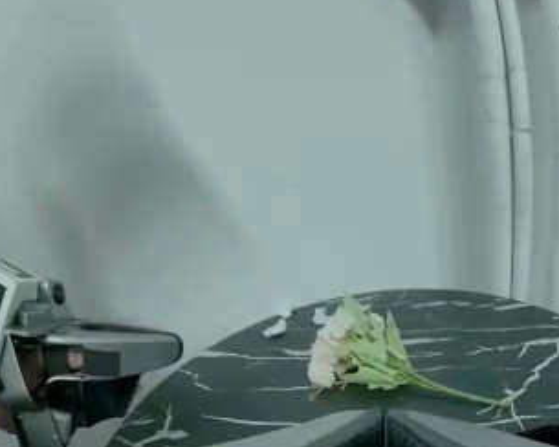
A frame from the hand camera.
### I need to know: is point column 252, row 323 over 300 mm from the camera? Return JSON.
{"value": true}

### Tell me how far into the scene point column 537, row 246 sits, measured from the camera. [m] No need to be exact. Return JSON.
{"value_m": 0.49}

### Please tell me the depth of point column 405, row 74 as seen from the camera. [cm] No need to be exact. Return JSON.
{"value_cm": 82}

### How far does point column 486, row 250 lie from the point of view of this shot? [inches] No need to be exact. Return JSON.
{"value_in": 24}

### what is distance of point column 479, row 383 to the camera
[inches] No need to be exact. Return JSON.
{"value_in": 10}

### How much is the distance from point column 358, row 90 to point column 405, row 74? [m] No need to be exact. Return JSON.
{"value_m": 0.23}

